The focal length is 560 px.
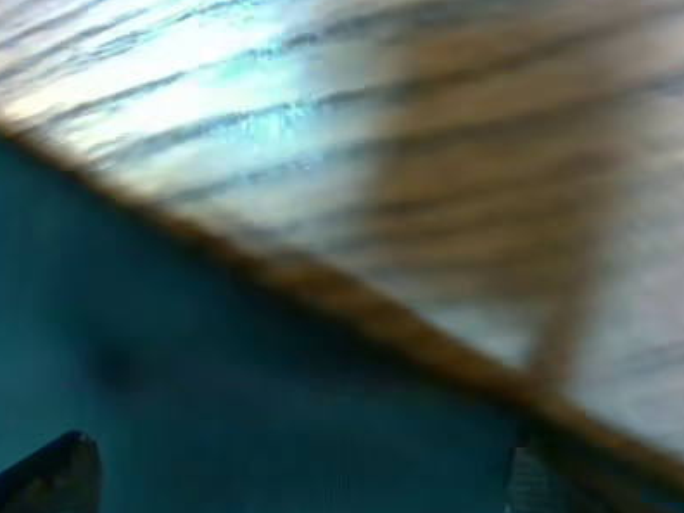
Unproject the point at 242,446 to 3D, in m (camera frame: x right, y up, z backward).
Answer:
(-0.020, -0.037, -0.109)

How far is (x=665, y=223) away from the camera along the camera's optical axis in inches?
3.45

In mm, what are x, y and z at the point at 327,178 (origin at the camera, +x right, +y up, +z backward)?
(-2, 12, -88)

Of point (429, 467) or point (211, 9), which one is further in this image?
point (429, 467)

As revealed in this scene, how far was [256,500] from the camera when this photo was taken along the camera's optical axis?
11.4 cm

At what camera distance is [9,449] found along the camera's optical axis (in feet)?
0.374

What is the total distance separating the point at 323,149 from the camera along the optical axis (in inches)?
3.40

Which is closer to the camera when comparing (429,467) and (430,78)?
(430,78)

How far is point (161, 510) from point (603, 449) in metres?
0.089

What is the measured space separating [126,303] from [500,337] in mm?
66

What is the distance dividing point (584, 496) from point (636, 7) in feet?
0.211

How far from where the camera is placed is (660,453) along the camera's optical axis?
0.340ft

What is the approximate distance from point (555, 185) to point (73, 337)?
88mm

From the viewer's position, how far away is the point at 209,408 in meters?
0.106

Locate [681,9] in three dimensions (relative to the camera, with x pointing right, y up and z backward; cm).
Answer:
(4.5, 3.3, -7.7)

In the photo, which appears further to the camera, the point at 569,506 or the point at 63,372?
the point at 63,372

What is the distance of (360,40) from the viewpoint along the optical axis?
8.0 centimetres

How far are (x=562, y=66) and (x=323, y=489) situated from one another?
0.087 m

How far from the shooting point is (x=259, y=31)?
8.0cm

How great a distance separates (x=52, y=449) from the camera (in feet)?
0.259

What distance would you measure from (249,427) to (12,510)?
47 millimetres
